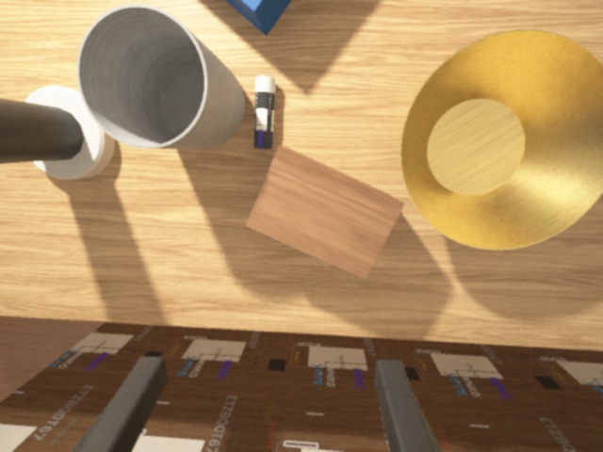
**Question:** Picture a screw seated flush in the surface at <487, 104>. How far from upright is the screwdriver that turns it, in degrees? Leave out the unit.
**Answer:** 0

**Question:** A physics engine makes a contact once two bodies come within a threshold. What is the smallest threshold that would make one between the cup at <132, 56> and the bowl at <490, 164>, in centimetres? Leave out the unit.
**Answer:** 14

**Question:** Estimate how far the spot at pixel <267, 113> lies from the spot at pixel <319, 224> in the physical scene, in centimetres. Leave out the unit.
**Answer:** 12

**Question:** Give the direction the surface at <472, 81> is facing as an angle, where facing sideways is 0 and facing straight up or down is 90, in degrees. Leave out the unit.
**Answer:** 34

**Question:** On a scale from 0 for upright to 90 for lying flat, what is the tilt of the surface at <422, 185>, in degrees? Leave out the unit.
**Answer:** 34

